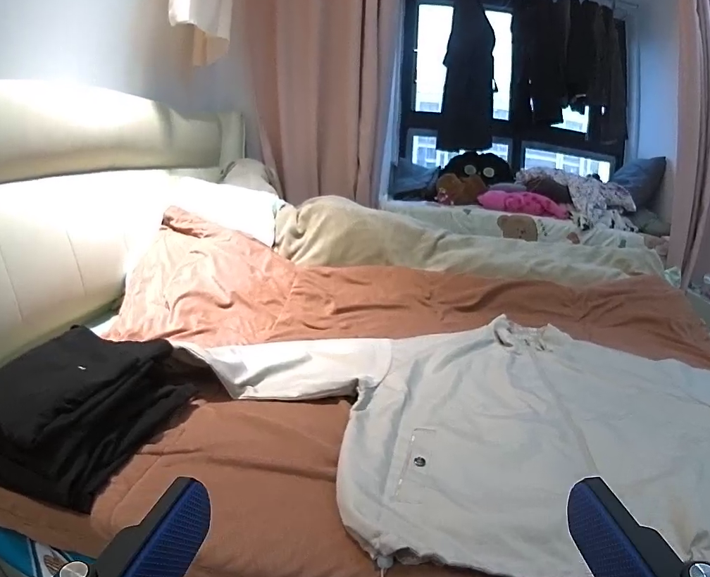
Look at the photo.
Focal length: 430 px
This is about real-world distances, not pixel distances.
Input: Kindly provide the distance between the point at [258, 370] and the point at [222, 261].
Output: 498 mm.
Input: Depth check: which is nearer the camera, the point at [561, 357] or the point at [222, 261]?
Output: The point at [561, 357].
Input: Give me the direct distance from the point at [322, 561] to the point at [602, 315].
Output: 1002 mm.
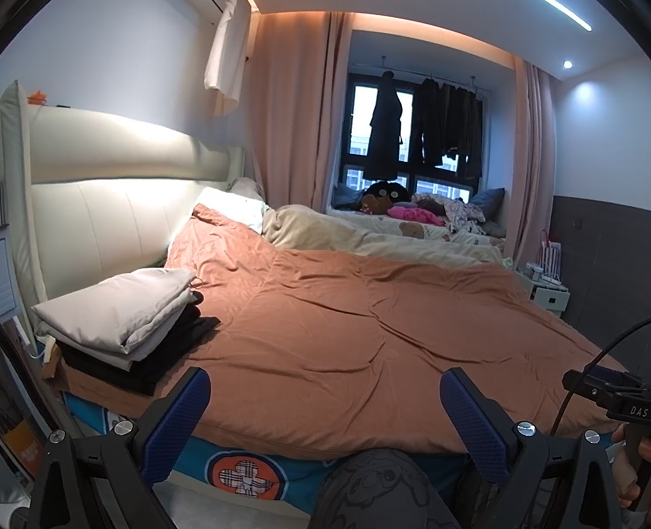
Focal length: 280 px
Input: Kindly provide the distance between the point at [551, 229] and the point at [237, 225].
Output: 2306 mm.
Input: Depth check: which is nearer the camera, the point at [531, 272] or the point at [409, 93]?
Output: The point at [531, 272].
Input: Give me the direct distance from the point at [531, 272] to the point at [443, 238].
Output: 730 mm.
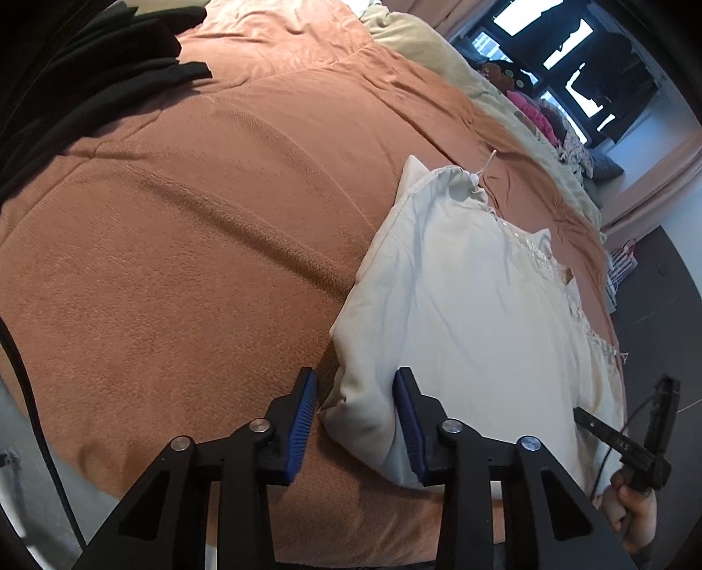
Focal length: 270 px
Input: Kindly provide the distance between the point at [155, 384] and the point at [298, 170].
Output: 168 mm.
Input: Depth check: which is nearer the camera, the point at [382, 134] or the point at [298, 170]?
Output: The point at [298, 170].
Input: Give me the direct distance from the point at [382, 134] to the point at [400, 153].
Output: 41 mm.
